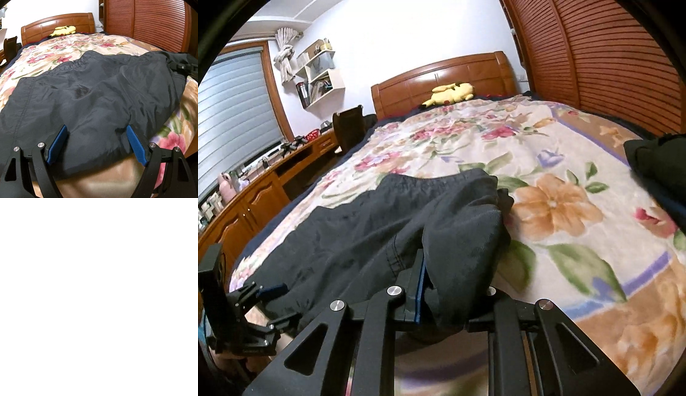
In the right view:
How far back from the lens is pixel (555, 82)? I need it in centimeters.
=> 83.6 cm.
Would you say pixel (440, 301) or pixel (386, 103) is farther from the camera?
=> Pixel (386, 103).
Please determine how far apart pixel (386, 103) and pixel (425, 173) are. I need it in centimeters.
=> 155.3 cm.
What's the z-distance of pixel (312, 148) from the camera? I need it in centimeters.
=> 133.1 cm.
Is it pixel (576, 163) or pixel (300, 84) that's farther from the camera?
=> Pixel (300, 84).
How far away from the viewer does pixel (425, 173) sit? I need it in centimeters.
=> 51.2 cm.
